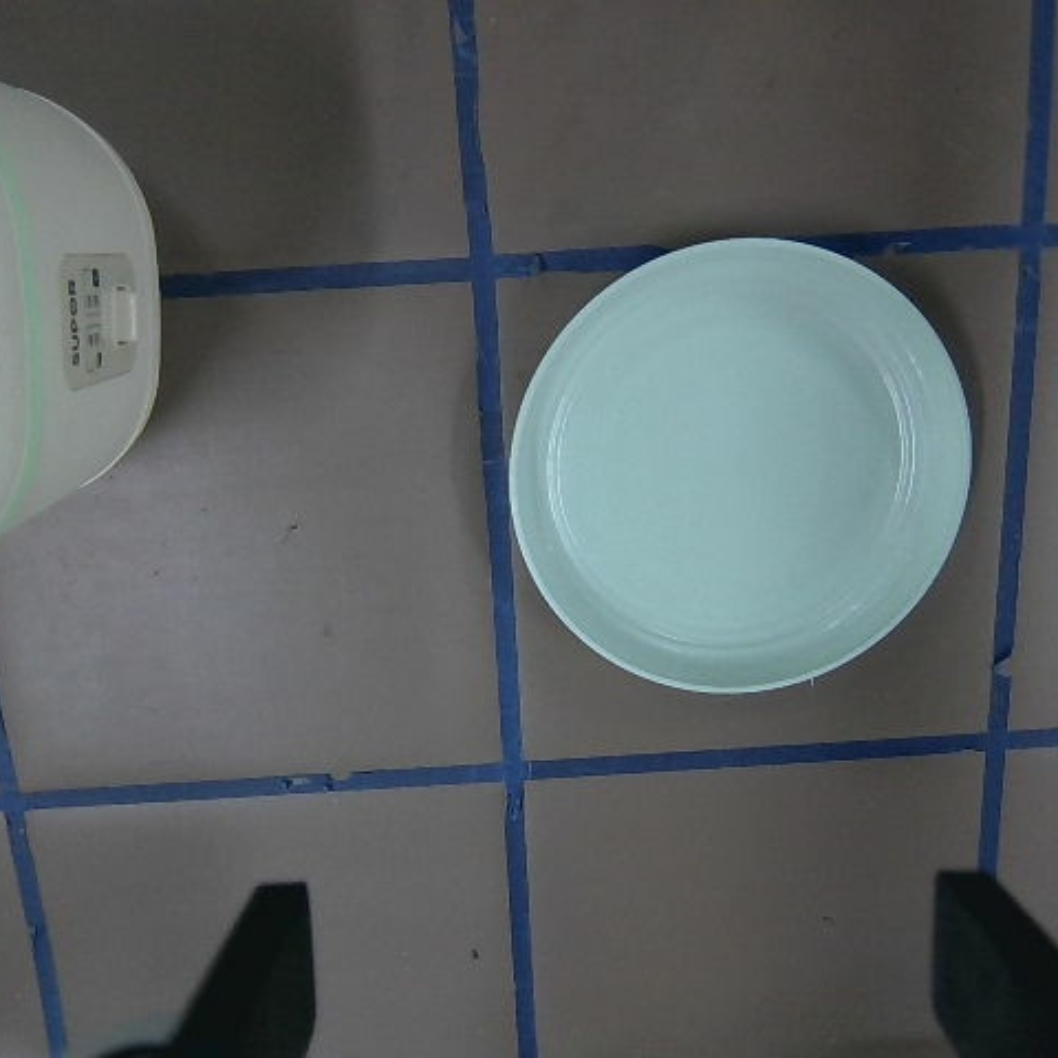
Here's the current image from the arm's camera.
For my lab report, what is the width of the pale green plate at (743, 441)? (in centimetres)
Maybe 20.1 cm.
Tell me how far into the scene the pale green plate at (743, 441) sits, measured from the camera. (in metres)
I'd estimate 0.456 m.
